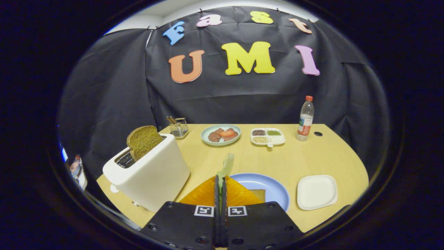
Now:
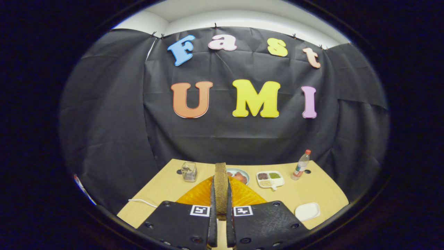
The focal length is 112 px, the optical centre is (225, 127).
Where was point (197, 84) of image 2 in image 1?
[190, 54]
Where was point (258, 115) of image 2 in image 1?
[252, 72]
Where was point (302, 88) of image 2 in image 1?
[296, 47]
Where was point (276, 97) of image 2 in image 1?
[268, 53]
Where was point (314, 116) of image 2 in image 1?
[317, 73]
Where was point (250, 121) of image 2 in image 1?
[245, 78]
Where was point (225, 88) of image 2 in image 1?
[216, 52]
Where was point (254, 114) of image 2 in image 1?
[247, 71]
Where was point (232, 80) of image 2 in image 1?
[221, 45]
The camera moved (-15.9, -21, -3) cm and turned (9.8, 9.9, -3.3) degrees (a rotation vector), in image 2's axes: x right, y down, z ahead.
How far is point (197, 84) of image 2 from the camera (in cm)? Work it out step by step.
Same point in image 1: (190, 54)
Lens distortion: too large to triangulate
Depth by eye ≈ 76.8 cm
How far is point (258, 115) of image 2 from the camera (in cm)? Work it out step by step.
Same point in image 1: (252, 72)
Lens distortion: too large to triangulate
Depth by eye ≈ 79.8 cm
